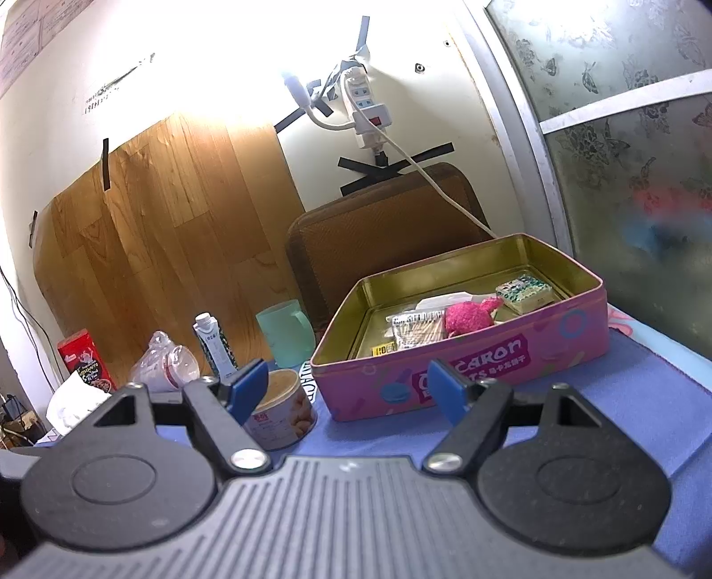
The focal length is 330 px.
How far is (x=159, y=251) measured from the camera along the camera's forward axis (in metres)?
0.614

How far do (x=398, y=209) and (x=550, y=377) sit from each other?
1.287 ft

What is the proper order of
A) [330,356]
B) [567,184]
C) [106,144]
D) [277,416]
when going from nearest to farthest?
[277,416] → [330,356] → [567,184] → [106,144]

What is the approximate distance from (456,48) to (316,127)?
1.108ft

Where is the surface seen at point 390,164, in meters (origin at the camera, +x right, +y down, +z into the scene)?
(0.083, -0.221, 0.576)

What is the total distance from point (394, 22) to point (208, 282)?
655mm

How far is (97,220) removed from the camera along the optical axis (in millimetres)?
593

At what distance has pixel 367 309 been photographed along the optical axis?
0.579 m

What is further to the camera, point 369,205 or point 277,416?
point 369,205

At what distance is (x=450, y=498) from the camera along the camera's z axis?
0.046m

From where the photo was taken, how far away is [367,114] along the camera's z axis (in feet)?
1.625

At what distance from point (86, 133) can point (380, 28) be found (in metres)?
0.711

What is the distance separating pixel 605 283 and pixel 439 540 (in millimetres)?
608

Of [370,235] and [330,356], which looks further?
[370,235]

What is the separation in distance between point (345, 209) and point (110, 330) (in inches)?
24.52

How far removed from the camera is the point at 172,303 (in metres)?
0.641

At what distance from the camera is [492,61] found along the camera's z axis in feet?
1.579

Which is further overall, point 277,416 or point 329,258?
point 329,258

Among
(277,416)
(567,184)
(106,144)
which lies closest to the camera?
(277,416)

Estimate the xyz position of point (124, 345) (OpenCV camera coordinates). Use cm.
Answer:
(-53.2, 14.5, 66.7)

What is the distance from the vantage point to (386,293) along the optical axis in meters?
0.580

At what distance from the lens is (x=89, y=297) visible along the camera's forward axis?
63.3cm

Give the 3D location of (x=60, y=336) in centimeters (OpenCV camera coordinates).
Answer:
(-78.6, 14.2, 66.0)
